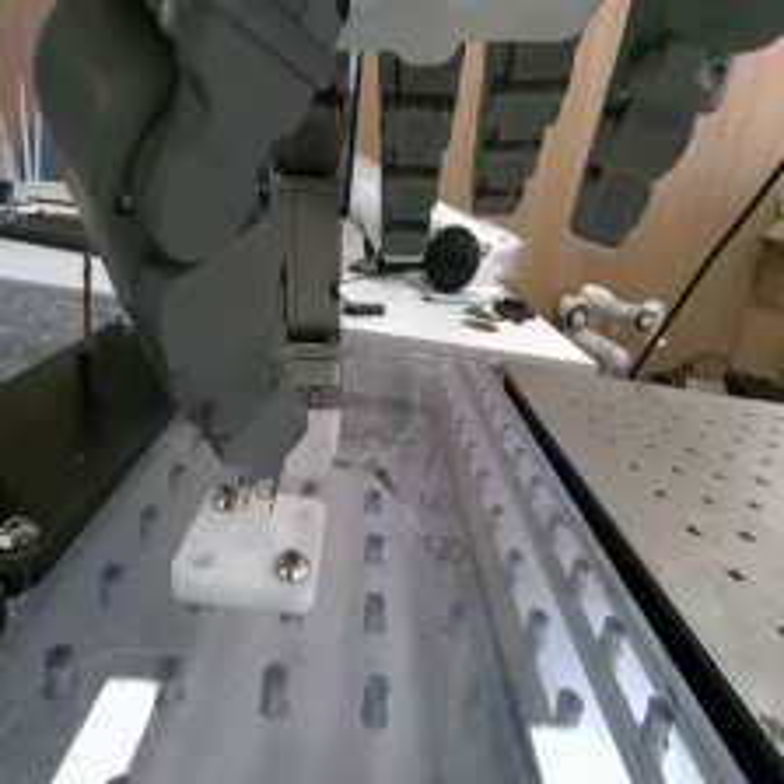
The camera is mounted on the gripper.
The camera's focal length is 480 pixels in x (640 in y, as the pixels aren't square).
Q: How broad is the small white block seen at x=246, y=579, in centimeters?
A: 4.0
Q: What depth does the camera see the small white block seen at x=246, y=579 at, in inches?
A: 5.1
